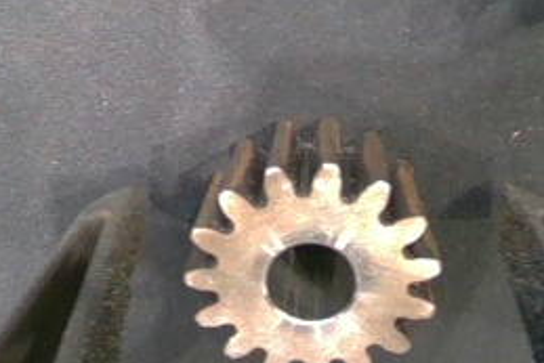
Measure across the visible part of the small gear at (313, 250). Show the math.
Actual size ≈ 3.8 cm
Endpoints: (192, 232), (439, 269)
Apparent size = sqrt((439 - 192)^2 + (269 - 232)^2) = 250 px
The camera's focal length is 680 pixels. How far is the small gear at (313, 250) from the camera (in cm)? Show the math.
Depth = focal length * actual size / apparent size = 680 * 3.8 / 250 = 10.3 cm
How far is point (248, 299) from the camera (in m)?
0.109
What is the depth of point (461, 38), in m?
0.115
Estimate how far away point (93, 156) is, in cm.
13.1
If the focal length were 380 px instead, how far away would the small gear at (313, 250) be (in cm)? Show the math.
Depth = focal length * actual size / apparent size = 380 * 3.8 / 250 = 5.8 cm
